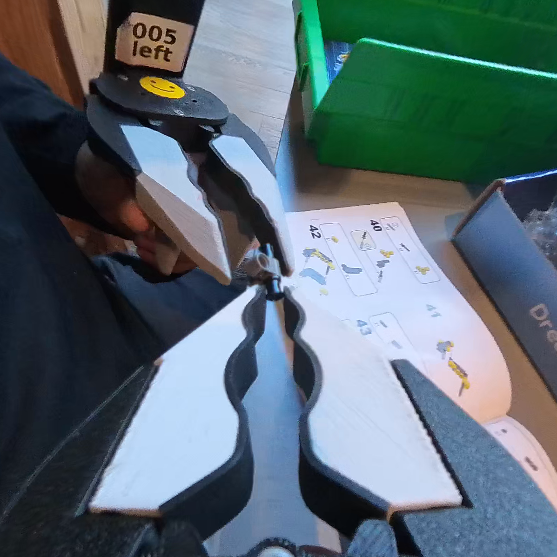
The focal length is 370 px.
Query: Which one is closer up, the green bin at (460, 75) or pixel (305, 168)?
Result: green bin at (460, 75)
Query: pixel (427, 10) vs the booklet at (388, 283), which is further away
Result: pixel (427, 10)
Query: Which is the far one, pixel (425, 515) or pixel (63, 128)?
Result: pixel (63, 128)
Query: I want to know how far pixel (35, 40) is from the camera. (in millimetres) Just the number.
Result: 628
Query: What's the as-the-crow-flies distance from pixel (70, 38) to the booklet at (388, 283)? (in millimetres) Just the number.
Result: 663
Query: Looking at this photo, what's the depth of pixel (279, 342)? (in millimetres) Just the number.
Result: 241
Query: What's the z-distance of pixel (70, 38) from the camera? (in millimetres) Just the number.
Result: 643
